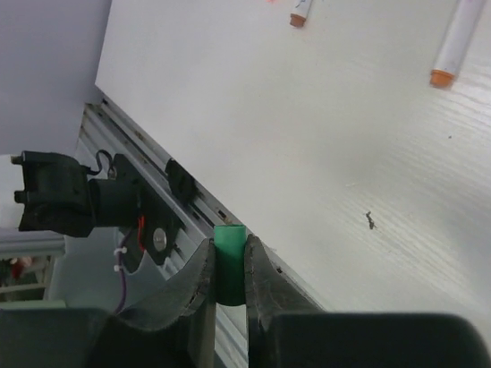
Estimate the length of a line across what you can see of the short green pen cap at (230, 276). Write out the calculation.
True size ≈ 2.9 cm
Endpoints: (230, 225), (230, 305)
Apparent size = 305 − 225 = 80 px
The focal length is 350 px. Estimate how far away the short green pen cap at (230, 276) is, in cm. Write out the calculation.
Distance = focal length × true size ÷ apparent size = 350 × 2.9 ÷ 80 = 12.7 cm
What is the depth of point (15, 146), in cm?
62.5
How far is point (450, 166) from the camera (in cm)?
20.1
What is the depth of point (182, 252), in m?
0.412
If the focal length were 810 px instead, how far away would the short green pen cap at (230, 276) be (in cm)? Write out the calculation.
Distance = focal length × true size ÷ apparent size = 810 × 2.9 ÷ 80 = 29.4 cm
